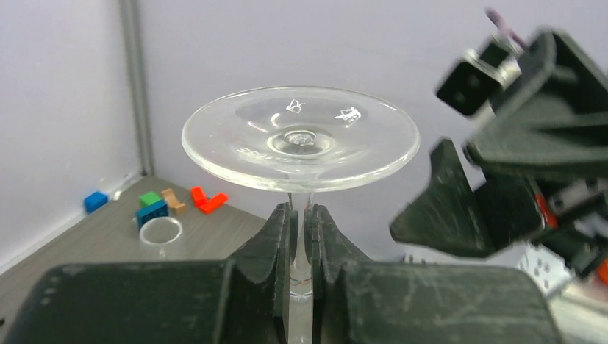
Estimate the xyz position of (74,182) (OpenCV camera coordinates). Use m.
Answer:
(-0.496, 0.023, 0.682)

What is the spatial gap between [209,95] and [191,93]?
1.91 inches

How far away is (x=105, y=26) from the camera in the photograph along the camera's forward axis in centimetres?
63.6

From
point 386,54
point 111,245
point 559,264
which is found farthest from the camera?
point 111,245

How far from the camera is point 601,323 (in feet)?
2.221

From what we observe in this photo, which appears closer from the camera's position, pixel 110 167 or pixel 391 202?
pixel 391 202

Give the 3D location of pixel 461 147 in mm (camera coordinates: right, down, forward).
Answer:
(294, -46, 591)

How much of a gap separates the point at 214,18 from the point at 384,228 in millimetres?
576

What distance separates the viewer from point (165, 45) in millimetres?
689

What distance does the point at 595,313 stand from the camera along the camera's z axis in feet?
2.287

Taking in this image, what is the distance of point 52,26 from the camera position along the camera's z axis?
0.546 m

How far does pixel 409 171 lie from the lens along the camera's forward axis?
25.58 inches

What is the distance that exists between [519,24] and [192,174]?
755 mm

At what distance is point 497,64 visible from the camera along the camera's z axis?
24.2cm

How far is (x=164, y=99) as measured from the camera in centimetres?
75.8

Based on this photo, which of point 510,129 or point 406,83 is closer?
point 510,129

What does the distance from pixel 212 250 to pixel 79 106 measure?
1.309ft
